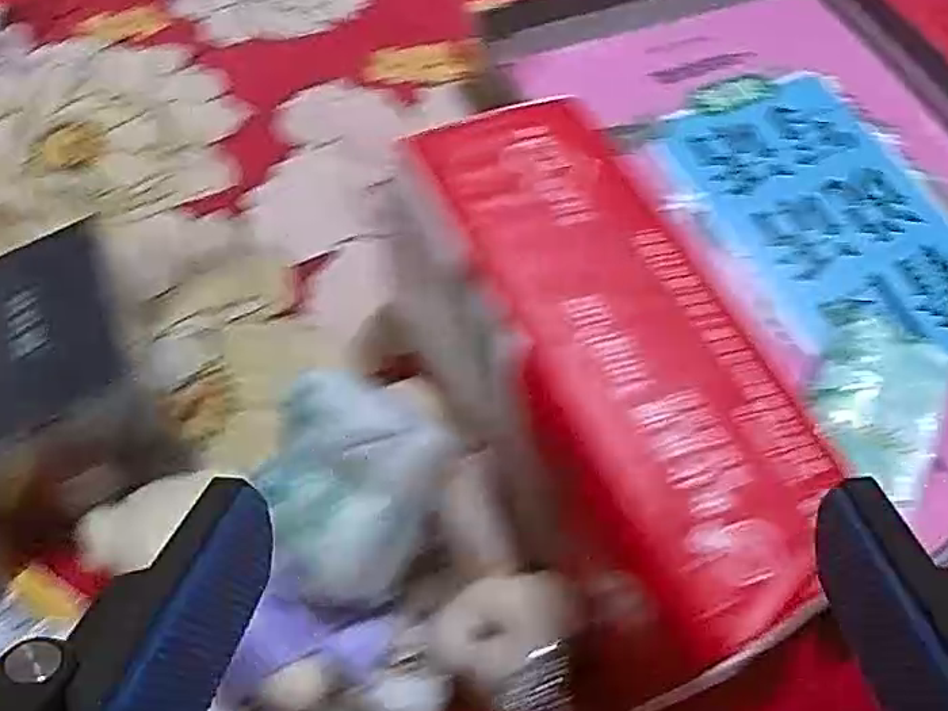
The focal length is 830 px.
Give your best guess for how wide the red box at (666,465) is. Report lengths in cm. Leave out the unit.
7.9

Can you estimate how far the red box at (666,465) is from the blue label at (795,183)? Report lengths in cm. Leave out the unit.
20.9

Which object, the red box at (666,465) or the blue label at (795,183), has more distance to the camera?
blue label

